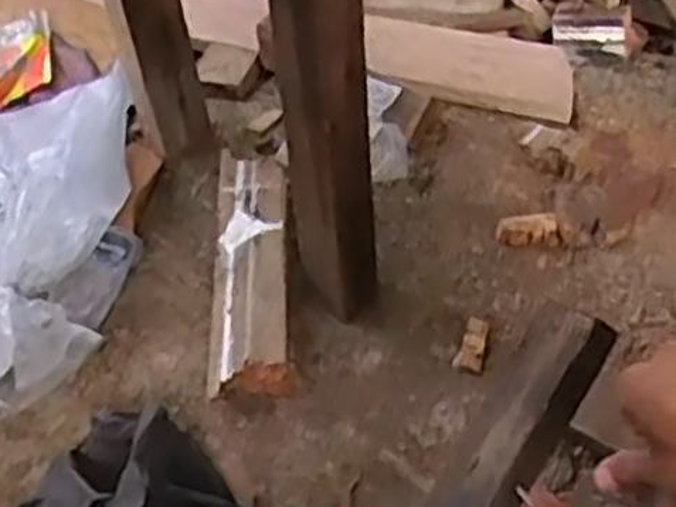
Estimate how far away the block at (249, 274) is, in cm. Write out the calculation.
Edge pixels: (251, 158), (251, 395)
Physical size ≈ 20.1 cm
Apparent size = 395 - 158 = 237 px
Focal length ≈ 1010 px
Distance = focal length * physical size / apparent size = 1010 * 20.1 / 237 = 85.7 cm
